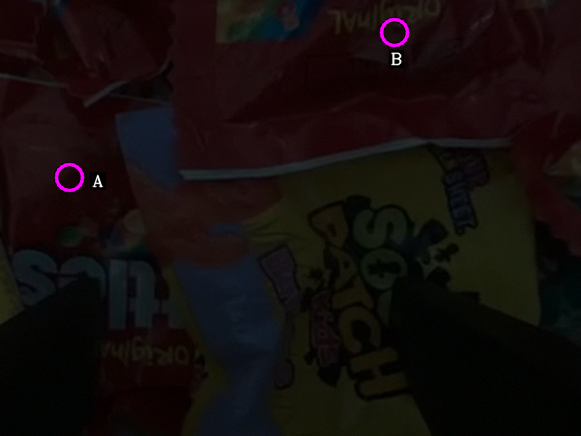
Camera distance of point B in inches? 3.7
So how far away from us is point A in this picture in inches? 3.9
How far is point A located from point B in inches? 2.4
